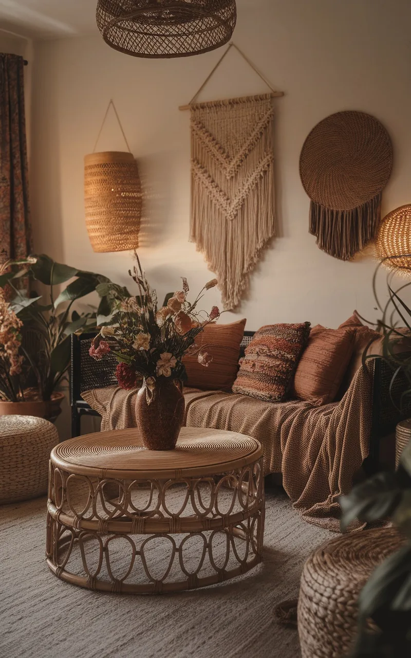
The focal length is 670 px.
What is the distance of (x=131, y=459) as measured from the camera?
7.53 feet

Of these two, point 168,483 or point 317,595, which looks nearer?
point 317,595

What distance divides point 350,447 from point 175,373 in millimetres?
929

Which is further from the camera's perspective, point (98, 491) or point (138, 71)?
point (138, 71)

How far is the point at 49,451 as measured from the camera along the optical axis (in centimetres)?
328

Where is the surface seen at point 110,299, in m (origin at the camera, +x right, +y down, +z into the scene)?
(-0.56, -0.17, 3.94)

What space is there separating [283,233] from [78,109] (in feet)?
5.80

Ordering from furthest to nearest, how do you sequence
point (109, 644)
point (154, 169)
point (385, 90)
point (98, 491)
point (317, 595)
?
point (154, 169) > point (385, 90) > point (98, 491) > point (109, 644) > point (317, 595)

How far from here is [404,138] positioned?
11.3 feet

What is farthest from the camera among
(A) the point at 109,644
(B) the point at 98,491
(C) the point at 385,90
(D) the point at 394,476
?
(C) the point at 385,90

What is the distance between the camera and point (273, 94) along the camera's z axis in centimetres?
383

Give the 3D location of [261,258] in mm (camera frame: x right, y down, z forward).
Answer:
(334, -416, 3967)

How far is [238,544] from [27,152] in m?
3.35

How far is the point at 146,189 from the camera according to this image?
171 inches

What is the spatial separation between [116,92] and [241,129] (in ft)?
3.31

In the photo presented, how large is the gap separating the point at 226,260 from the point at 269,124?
0.82 meters

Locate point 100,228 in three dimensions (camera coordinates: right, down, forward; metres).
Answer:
(-0.66, -0.64, 4.23)

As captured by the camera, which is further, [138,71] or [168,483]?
[138,71]

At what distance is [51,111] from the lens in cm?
468

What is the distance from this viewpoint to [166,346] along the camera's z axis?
7.93ft

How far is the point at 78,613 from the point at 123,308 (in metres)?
1.03

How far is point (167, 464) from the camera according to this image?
221 cm

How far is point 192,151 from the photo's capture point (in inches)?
163
